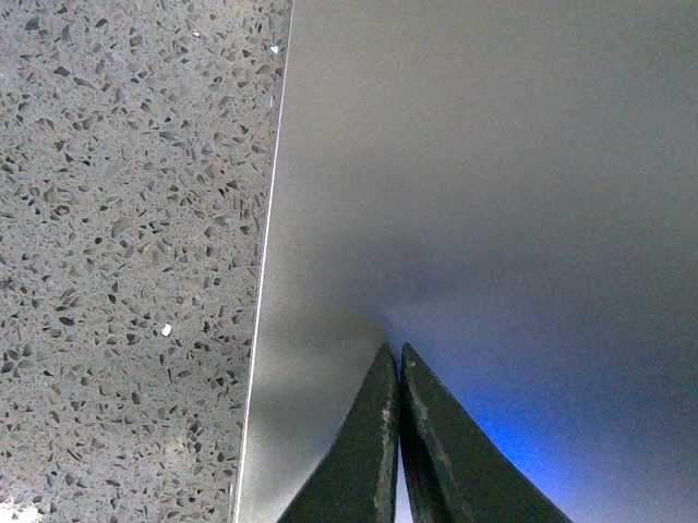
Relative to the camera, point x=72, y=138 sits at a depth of 10.2 centimetres.
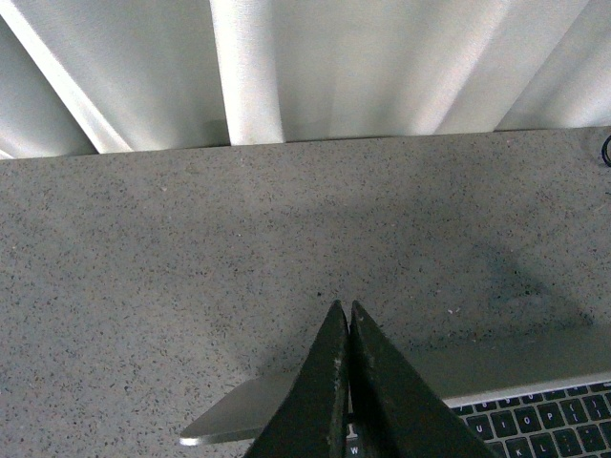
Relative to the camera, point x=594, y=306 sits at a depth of 33.0 centimetres.
